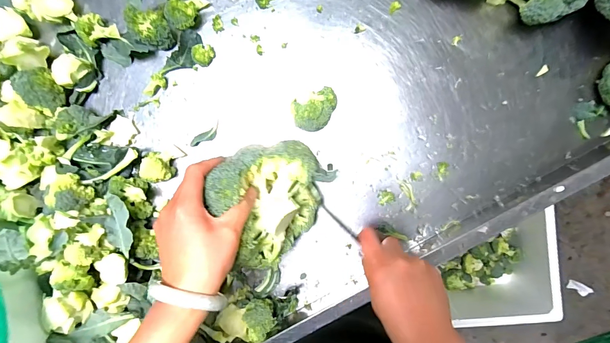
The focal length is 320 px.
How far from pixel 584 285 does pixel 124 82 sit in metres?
1.516

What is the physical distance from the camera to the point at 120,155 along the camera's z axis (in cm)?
44.3

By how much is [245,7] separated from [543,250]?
1.018 m

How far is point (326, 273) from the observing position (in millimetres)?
467

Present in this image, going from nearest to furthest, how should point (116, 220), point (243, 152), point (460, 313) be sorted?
point (243, 152), point (116, 220), point (460, 313)

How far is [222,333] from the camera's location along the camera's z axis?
451mm

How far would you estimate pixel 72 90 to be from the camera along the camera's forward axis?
45.2 centimetres

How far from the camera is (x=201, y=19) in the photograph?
452 mm

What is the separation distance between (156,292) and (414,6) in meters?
0.447

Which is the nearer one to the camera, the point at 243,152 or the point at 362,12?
the point at 243,152

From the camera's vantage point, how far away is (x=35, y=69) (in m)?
0.432

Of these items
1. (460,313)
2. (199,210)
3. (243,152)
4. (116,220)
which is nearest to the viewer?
(199,210)

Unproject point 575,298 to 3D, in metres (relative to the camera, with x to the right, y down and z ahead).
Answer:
(0.949, 0.445, 1.141)

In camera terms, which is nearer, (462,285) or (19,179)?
(19,179)

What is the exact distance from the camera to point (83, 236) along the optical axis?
40.8 cm

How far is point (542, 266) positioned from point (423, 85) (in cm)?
83.3

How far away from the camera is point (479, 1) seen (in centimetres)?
43.0

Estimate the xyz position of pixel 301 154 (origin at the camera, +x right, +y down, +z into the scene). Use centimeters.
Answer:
(-0.4, -1.9, 35.2)

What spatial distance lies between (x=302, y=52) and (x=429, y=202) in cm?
26.9

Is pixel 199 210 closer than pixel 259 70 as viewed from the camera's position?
Yes

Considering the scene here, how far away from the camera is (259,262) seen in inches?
15.16

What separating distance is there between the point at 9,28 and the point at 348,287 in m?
0.582

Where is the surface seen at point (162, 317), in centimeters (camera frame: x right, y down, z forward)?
(-12.2, 12.5, 27.8)
